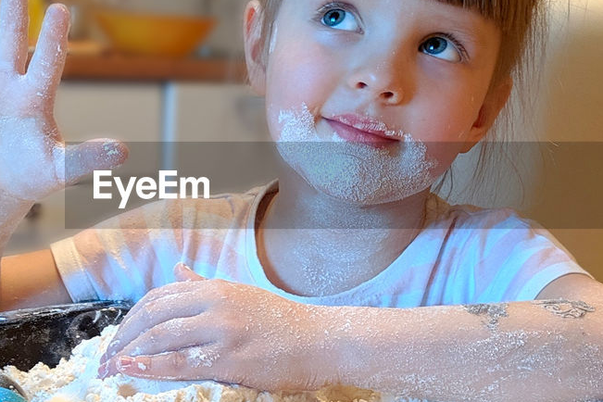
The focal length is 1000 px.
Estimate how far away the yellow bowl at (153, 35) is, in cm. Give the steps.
Endpoints: (92, 16), (214, 24)
Physical span ≈ 27.3 cm
Apparent span = √((214 − 92)² + (24 − 16)²) = 122 px
Depth = focal length × physical span ÷ apparent span = 1000 × 27.3 ÷ 122 = 223.8 cm
